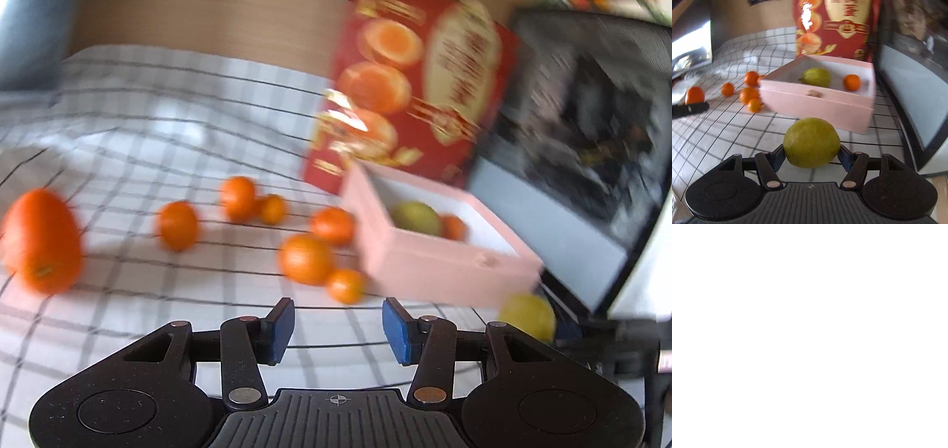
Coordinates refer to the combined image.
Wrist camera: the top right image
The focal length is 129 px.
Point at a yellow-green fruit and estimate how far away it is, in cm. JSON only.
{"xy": [811, 143], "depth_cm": 10.7}
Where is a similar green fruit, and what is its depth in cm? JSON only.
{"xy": [817, 77], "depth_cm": 26.4}
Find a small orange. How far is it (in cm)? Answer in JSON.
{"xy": [851, 82], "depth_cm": 28.7}
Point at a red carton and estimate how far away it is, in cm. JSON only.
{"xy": [834, 27], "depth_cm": 28.4}
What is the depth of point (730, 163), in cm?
7.1
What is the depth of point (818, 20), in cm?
28.7
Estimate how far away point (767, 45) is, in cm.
46.0
